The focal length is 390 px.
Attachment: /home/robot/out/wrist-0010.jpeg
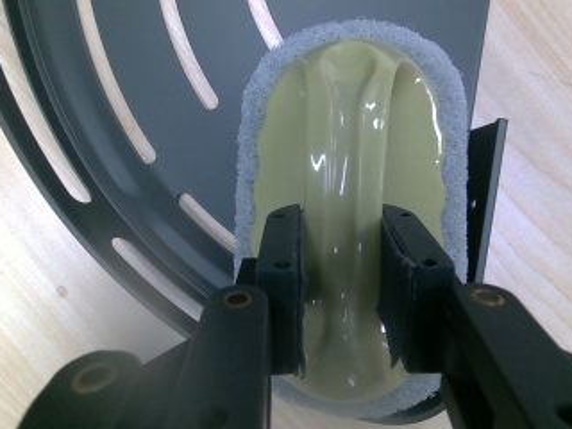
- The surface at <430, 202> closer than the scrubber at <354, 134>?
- No
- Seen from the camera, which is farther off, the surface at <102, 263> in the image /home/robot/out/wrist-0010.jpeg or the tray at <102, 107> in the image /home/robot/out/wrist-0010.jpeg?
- The tray at <102, 107> in the image /home/robot/out/wrist-0010.jpeg lies farther out.
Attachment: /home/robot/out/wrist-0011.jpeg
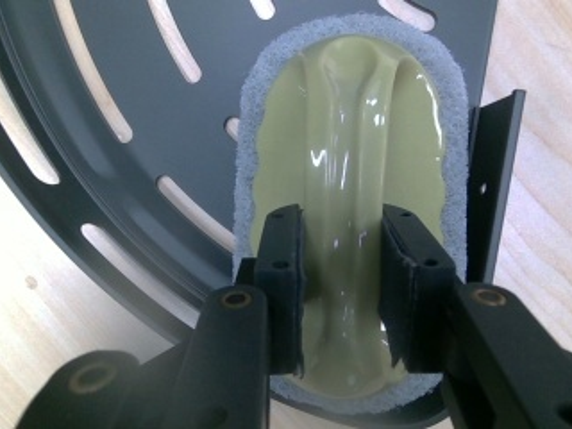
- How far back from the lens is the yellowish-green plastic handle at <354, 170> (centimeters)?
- It's roughly 9.4 centimetres from the lens.
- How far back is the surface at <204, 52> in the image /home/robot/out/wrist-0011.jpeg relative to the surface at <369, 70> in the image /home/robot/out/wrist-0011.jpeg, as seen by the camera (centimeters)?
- Around 7.0 centimetres deeper.
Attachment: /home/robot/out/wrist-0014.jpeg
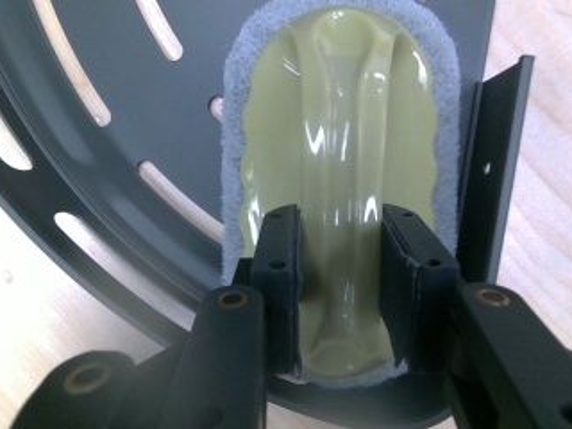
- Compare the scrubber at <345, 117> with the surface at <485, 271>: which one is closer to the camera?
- Looks like the scrubber at <345, 117>.
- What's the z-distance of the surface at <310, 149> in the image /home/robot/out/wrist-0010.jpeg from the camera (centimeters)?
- Somewhere near 9.9 centimetres.
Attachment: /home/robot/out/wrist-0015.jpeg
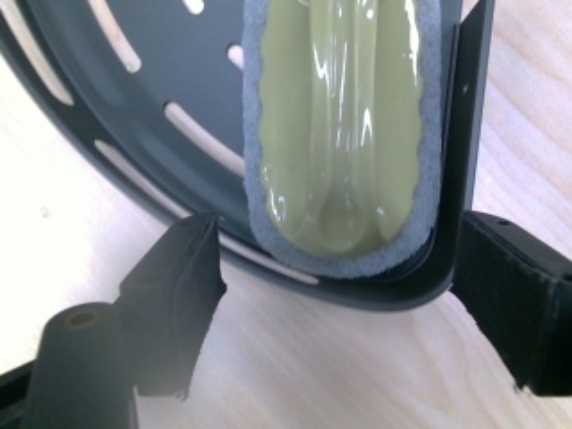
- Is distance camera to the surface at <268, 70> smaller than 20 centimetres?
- Yes
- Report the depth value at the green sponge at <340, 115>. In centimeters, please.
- About 13.6 centimetres from the camera.
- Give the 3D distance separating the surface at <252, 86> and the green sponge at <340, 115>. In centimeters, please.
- Just about 3.6 centimetres.
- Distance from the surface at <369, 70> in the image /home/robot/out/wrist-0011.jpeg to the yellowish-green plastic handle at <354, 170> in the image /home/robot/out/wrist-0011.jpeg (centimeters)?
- About 2.6 centimetres.
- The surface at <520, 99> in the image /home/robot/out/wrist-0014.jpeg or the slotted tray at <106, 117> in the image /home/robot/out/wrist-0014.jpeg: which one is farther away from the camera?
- The farther one is the slotted tray at <106, 117> in the image /home/robot/out/wrist-0014.jpeg.
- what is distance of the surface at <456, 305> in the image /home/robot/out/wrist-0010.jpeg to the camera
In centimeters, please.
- Estimated at 7.0 centimetres.
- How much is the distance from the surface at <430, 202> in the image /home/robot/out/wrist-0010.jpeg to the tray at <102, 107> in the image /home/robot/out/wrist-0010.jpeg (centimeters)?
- 15.8 centimetres
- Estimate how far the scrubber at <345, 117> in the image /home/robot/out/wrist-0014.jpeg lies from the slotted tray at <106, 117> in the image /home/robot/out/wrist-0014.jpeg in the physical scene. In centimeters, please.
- roughly 11.4 centimetres
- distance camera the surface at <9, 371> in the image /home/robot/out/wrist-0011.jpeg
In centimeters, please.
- About 19.9 centimetres from the camera.
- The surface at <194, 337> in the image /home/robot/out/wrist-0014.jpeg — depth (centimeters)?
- Somewhere near 6.2 centimetres.
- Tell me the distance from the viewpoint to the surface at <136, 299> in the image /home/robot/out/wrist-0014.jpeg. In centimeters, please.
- 13.8 centimetres from the camera.
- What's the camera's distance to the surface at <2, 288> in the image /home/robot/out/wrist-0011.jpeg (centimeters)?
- 19.3 centimetres, roughly.
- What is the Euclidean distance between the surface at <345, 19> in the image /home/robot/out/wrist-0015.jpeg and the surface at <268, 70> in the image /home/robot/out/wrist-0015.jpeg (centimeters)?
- My estimate is 3.2 centimetres.
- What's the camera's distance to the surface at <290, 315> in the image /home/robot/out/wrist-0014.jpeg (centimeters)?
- It's 7.8 centimetres away.
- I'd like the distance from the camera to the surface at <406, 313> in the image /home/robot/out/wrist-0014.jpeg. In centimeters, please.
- Maybe 7.8 centimetres.
